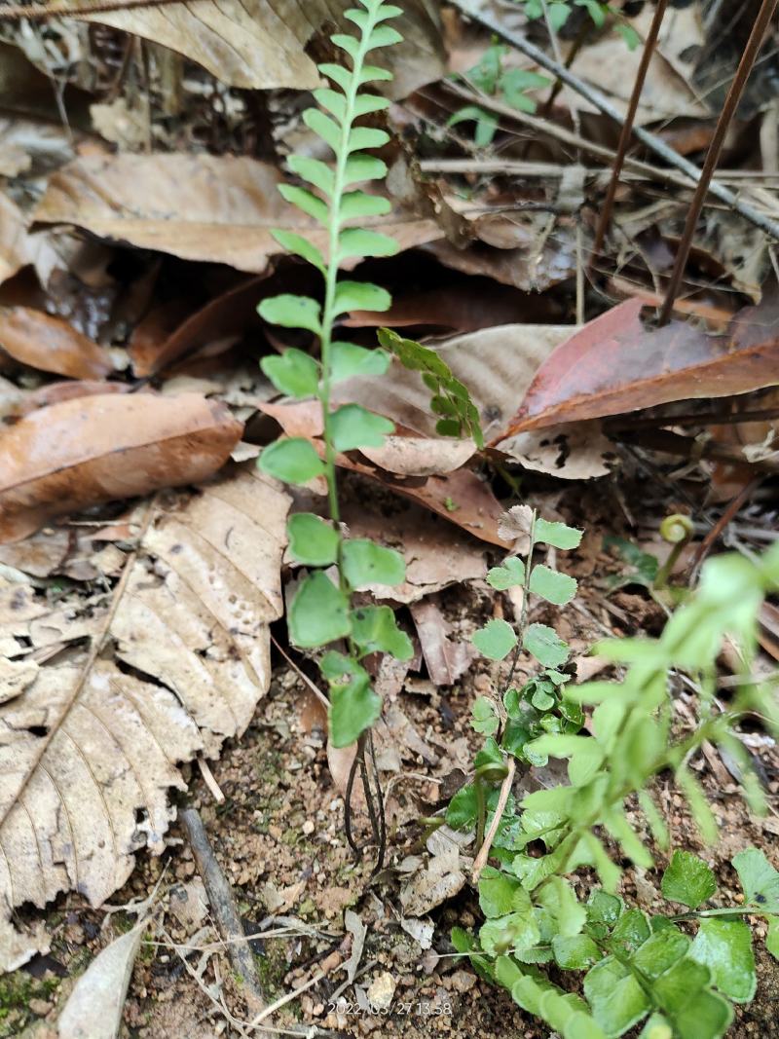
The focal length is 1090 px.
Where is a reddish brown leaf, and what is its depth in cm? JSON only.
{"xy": [424, 491], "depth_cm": 28.3}
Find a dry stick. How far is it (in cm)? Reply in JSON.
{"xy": [548, 129], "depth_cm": 36.9}
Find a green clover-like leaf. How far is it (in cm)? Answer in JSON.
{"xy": [727, 956], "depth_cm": 20.5}
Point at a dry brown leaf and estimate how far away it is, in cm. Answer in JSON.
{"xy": [191, 205], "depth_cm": 34.1}
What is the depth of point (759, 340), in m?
0.298
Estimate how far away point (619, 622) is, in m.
0.287
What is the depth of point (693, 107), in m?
0.394
